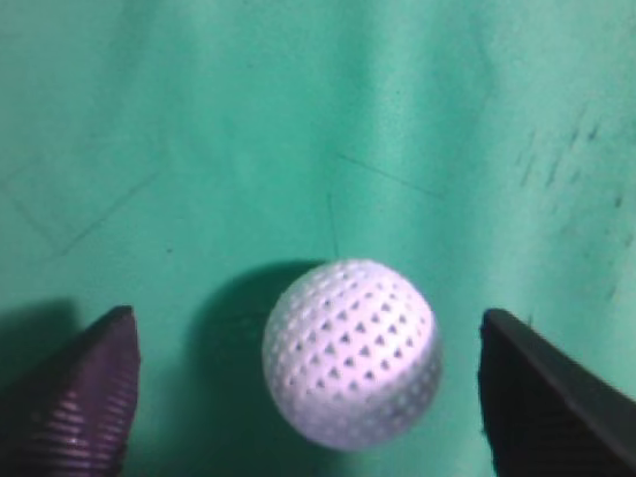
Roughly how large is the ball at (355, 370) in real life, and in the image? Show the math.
Real size: about 3.8 cm
Edges: (329, 264), (374, 445)
Apparent size = sqrt((374 - 329)^2 + (445 - 264)^2) = 187 px
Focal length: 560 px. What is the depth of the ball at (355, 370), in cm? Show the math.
Depth = focal length * real size / apparent size = 560 * 3.8 / 187 = 11.4 cm
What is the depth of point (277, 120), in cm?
15.2
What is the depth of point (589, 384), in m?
0.088
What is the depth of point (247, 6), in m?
0.151
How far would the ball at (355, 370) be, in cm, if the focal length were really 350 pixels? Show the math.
Depth = focal length * real size / apparent size = 350 * 3.8 / 187 = 7.1 cm
